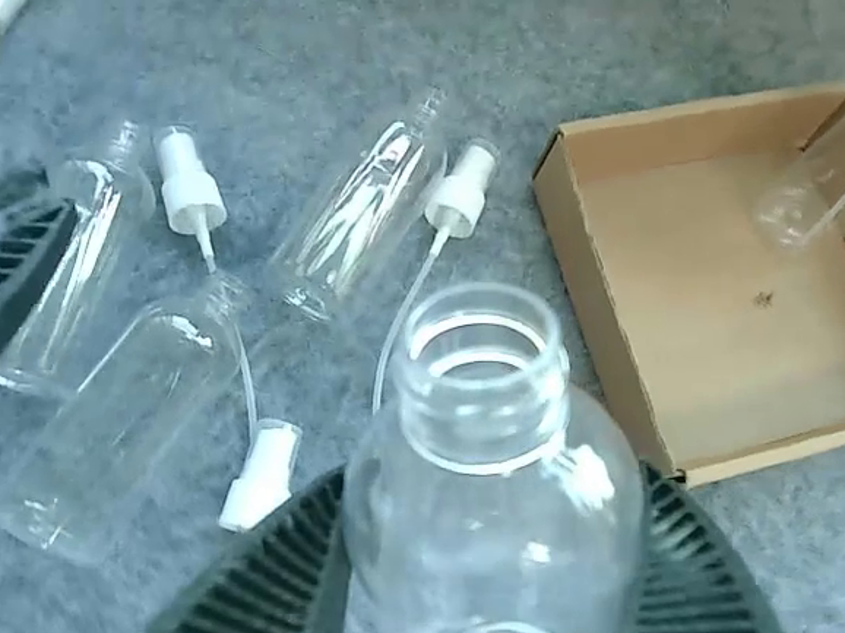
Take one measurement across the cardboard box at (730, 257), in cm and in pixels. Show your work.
True size ≈ 15.9 cm
Opposite edges: (704, 99), (766, 467)
Size in pixels = √((766 − 704)² + (467 − 99)²) = 373 px
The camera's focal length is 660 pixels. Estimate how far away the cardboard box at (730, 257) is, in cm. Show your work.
Distance from the camera = focal length × true size / size in pixels = 660 × 15.9 / 373 = 28.1 cm
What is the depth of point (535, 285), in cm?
29.6
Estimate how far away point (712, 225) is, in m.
0.316
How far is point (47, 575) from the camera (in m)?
0.234
